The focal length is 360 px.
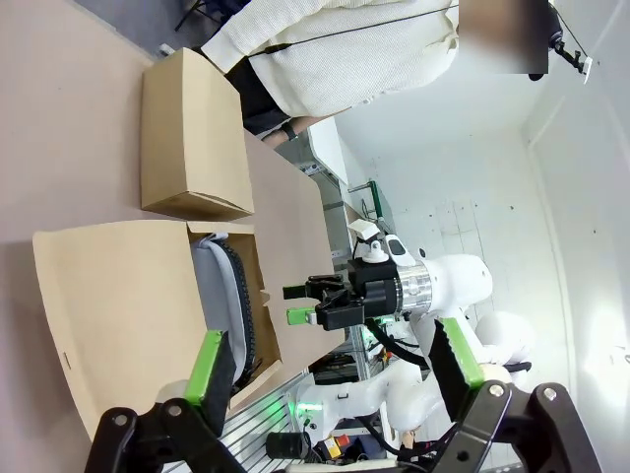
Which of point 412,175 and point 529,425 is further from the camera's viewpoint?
point 412,175

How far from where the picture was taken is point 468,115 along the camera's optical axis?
2.845m

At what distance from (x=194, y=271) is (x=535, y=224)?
338.0 centimetres

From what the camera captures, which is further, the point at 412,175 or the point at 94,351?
the point at 412,175

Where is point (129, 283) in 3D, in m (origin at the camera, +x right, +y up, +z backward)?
(-0.181, -0.041, -0.316)

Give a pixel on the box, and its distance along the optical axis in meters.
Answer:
(119, 306), 0.300 meters

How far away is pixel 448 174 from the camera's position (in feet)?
10.648

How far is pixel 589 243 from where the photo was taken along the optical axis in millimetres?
2346

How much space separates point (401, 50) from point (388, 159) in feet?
9.009

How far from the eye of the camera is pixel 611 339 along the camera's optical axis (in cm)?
207.6

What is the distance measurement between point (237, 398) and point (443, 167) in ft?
10.770

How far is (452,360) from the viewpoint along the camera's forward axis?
0.111m

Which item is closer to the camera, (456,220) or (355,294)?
(355,294)

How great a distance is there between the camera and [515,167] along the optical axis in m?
3.052

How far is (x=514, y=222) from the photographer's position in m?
3.006

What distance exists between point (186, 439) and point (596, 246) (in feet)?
10.400

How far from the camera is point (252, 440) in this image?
794 millimetres

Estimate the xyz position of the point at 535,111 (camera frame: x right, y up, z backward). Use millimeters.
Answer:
(2084, 1228, -2781)
